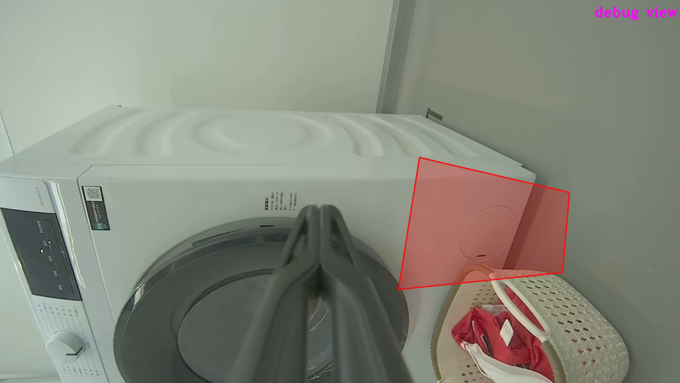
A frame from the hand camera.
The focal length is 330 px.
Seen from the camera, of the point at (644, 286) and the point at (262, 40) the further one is the point at (262, 40).
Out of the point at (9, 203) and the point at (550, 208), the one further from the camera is the point at (550, 208).
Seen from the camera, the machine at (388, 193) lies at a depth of 48.5 centimetres.
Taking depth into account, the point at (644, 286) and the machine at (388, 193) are 33.7 centimetres apart.
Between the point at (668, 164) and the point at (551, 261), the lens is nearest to the point at (668, 164).
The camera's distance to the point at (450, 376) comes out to 60.0 centimetres.
